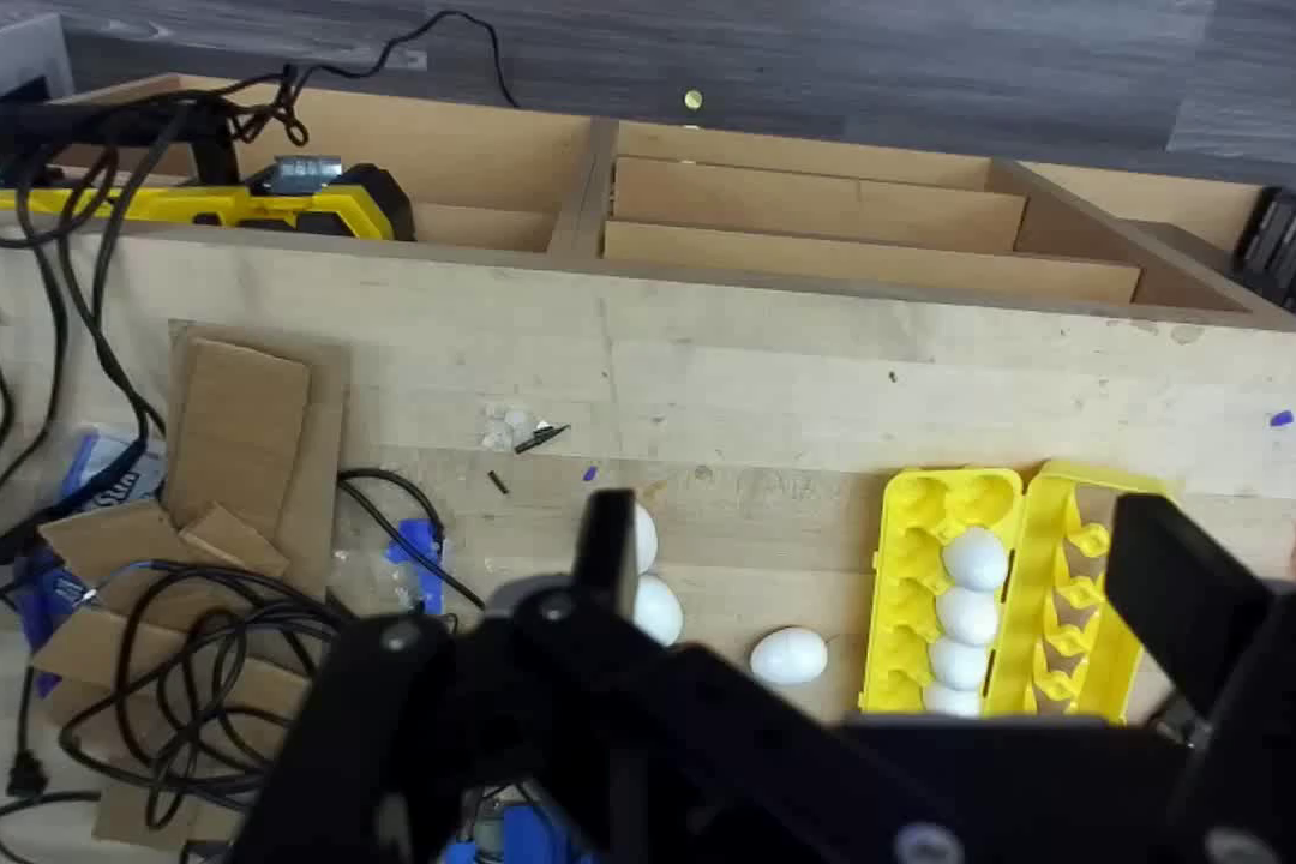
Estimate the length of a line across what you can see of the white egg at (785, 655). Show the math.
Real span: about 6.1 cm
Edges: (750, 655), (827, 655)
Span in pixels = 827 - 750 = 77 px
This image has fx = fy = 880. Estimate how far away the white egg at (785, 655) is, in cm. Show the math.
Distance = focal length * real span / span in pixels = 880 * 6.1 / 77 = 69.7 cm
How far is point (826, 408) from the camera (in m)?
0.632
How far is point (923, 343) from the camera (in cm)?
61.2
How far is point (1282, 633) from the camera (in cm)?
10.9
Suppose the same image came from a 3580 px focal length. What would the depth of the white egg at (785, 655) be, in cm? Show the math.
Distance = focal length * real span / span in pixels = 3580 * 6.1 / 77 = 283.6 cm
